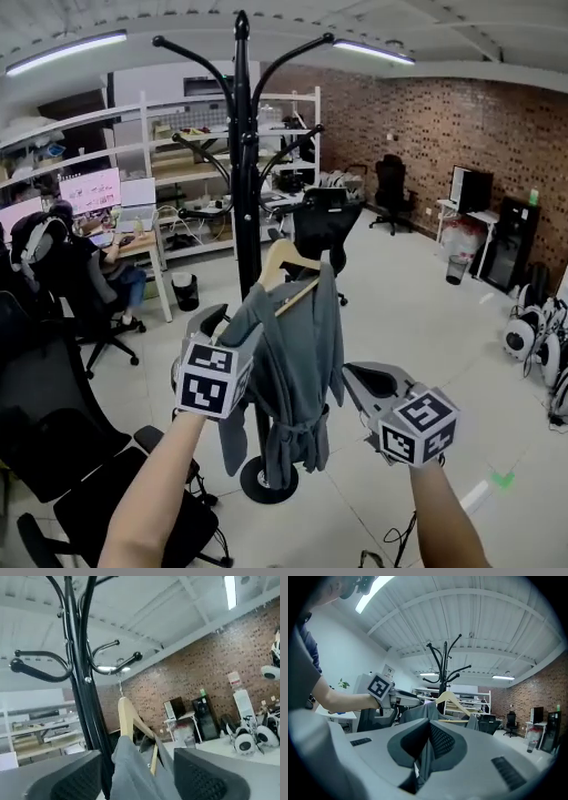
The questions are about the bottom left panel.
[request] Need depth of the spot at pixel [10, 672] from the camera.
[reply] 203.9 centimetres or so.
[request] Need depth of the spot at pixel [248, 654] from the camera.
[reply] 250.6 centimetres or so.
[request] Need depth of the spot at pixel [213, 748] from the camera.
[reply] 235.5 centimetres or so.
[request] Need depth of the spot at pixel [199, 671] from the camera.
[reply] 322.0 centimetres or so.
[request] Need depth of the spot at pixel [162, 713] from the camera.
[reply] 392.0 centimetres or so.
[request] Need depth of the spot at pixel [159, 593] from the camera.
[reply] 187.2 centimetres or so.
